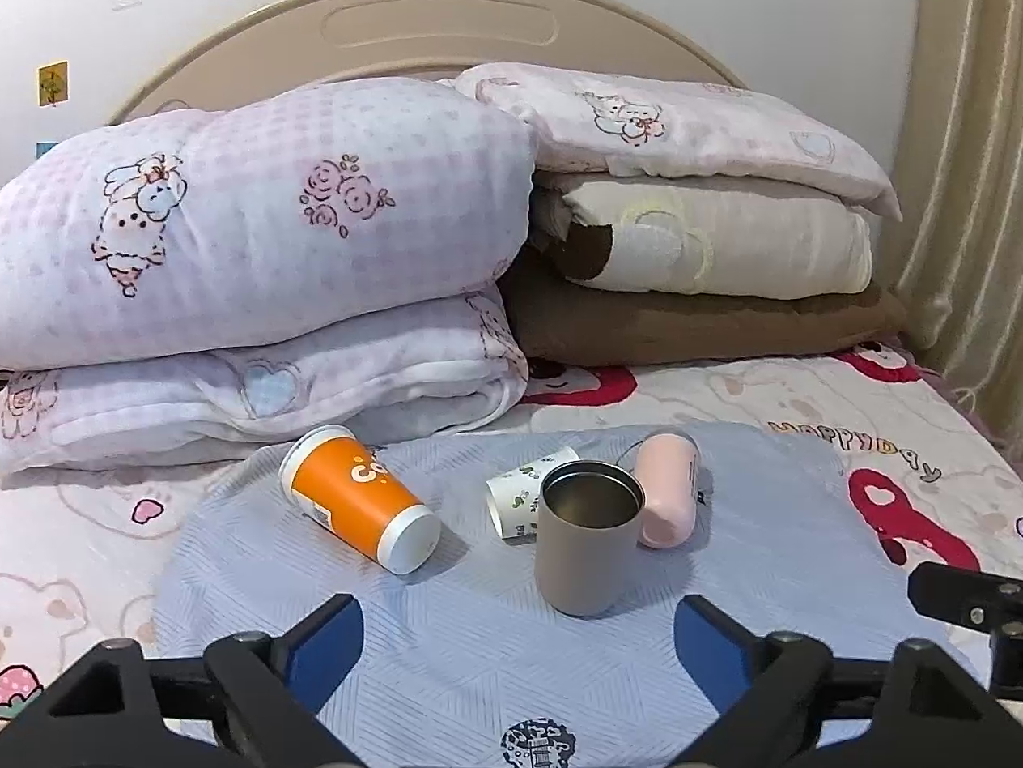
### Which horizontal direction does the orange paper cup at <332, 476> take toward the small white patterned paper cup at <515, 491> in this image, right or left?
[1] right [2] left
1

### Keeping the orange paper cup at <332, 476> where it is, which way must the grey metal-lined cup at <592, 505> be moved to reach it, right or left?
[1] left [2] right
1

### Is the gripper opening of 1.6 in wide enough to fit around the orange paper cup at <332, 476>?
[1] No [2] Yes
1

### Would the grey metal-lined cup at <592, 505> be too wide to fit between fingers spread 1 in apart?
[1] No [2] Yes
2

